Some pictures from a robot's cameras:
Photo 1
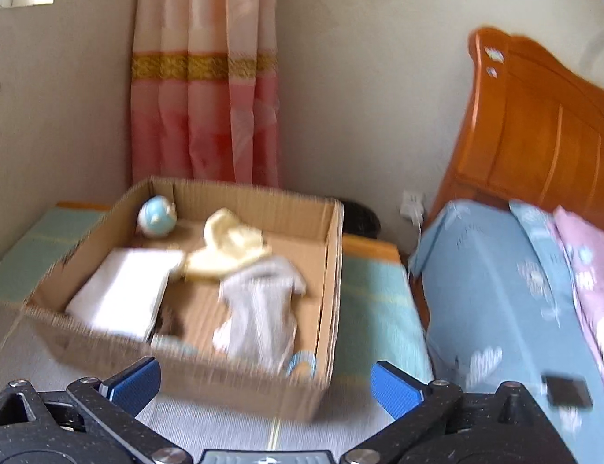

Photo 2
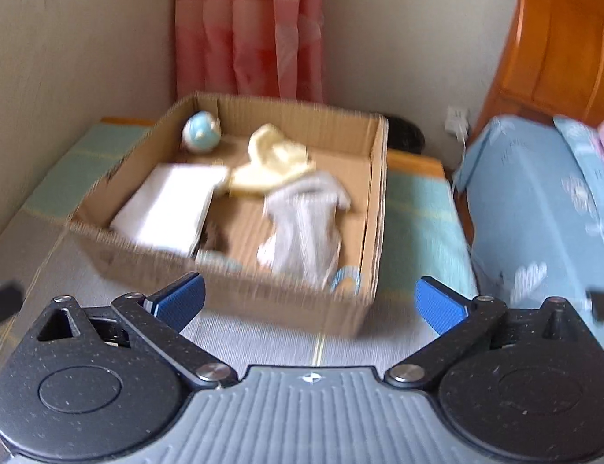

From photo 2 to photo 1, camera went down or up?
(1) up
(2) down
(1) up
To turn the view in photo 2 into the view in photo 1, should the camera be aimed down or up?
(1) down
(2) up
(2) up
